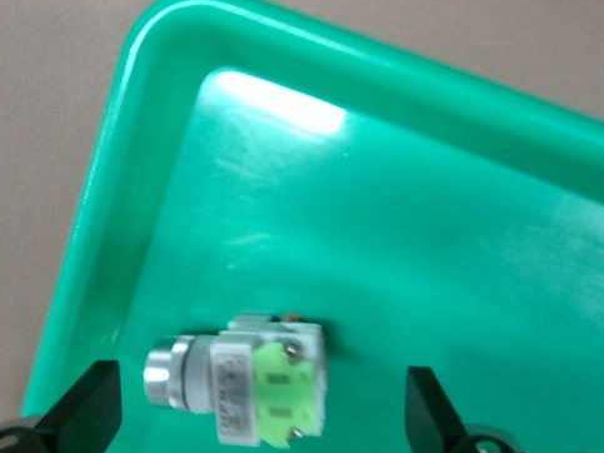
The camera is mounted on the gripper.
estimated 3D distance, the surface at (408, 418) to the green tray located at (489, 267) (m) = 0.060
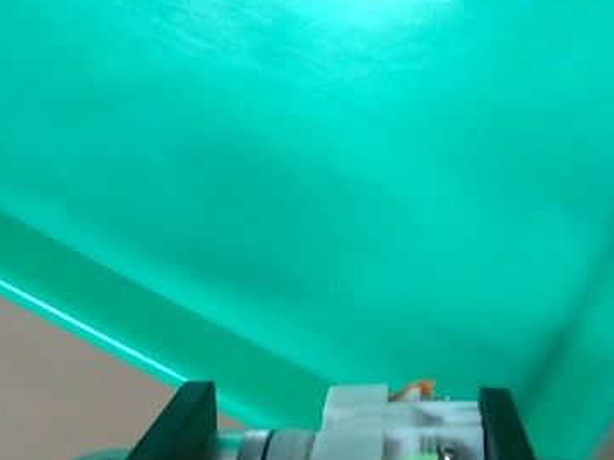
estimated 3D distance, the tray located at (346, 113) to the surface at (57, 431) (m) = 0.202
